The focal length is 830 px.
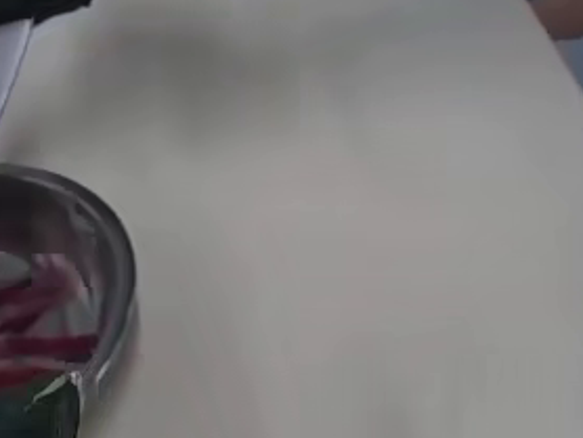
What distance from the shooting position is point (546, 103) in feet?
1.028

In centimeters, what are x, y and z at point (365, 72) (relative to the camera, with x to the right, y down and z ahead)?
(3.0, -5.8, 34.3)

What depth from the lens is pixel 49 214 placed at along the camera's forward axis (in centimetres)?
26.5

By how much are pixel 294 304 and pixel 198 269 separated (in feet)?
0.118

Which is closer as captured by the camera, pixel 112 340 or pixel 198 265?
pixel 112 340

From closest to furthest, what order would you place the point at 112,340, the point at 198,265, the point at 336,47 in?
the point at 112,340 < the point at 198,265 < the point at 336,47

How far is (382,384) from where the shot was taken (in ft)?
0.737

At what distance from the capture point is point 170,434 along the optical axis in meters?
0.220

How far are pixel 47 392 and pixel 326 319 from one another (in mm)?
164

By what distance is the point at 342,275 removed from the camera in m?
0.258

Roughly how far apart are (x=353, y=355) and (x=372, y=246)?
4.5 cm

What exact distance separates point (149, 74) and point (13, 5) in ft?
0.296

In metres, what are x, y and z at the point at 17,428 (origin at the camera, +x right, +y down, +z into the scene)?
(-0.026, 0.020, 0.077)

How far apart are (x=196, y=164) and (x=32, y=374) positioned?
104 mm

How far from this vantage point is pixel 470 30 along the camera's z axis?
358 millimetres

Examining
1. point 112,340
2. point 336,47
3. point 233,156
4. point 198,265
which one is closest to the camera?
point 112,340

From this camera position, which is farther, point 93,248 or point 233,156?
point 233,156

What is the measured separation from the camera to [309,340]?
0.785 ft

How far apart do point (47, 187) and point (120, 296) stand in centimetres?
5.1

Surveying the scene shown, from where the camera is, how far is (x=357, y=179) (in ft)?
0.959

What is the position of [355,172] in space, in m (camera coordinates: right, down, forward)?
(0.022, -0.015, 0.295)

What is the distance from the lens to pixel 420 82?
0.333 m
